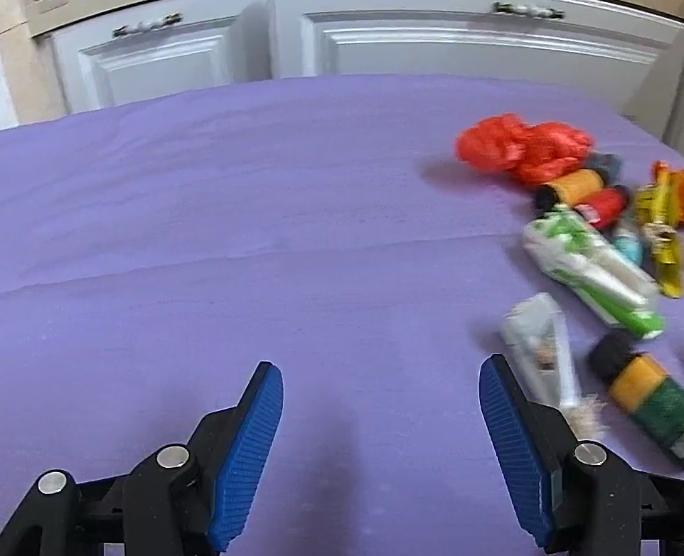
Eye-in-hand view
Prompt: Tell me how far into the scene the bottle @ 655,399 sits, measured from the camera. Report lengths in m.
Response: It's about 0.133 m away.

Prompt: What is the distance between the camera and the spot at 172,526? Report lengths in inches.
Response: Looks like 2.4 in.

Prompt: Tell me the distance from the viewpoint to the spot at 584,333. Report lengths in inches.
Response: About 7.2 in.

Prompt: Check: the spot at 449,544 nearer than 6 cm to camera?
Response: No

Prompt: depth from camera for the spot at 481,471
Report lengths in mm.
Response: The spot at 481,471 sits about 142 mm away.

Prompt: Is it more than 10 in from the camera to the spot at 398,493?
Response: No

